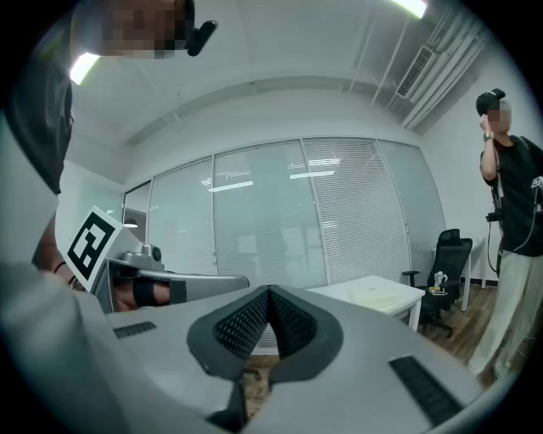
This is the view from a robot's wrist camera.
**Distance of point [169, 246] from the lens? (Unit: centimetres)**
123.8 centimetres

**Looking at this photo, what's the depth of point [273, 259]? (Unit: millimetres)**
1143 millimetres

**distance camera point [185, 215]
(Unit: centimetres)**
128.7 centimetres

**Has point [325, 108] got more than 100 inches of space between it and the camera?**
no

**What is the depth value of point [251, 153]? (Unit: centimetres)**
137.2 centimetres

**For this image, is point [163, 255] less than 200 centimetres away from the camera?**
yes

